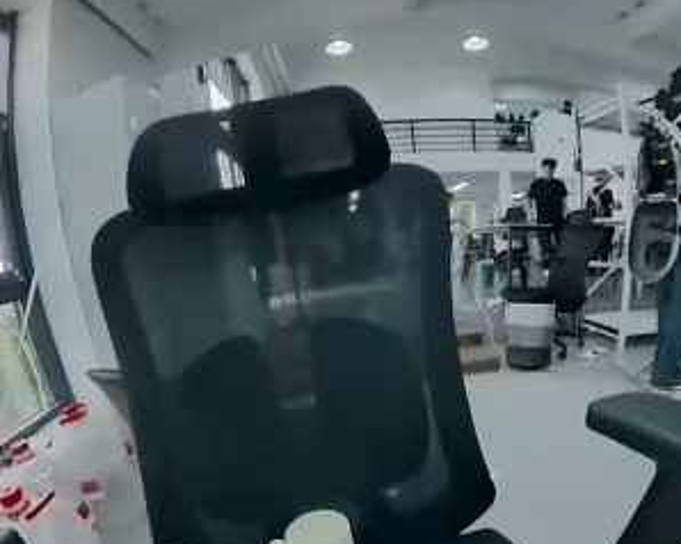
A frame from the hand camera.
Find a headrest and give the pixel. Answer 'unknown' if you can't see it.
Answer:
column 257, row 149
